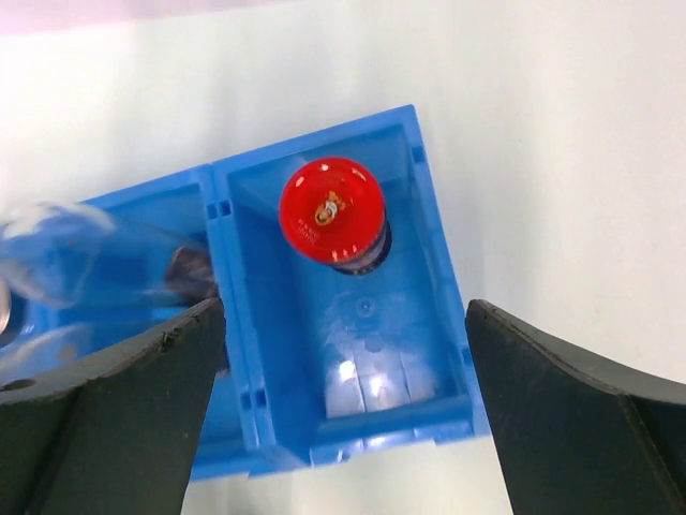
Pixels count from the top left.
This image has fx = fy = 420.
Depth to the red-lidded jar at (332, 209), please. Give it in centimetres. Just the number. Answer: 25.8
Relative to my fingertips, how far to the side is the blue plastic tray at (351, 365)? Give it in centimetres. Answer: 0.4 to the right
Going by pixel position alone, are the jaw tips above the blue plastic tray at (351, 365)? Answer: Yes.
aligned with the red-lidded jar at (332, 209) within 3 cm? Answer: No.
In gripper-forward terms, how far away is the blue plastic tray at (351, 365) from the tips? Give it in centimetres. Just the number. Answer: 8.4
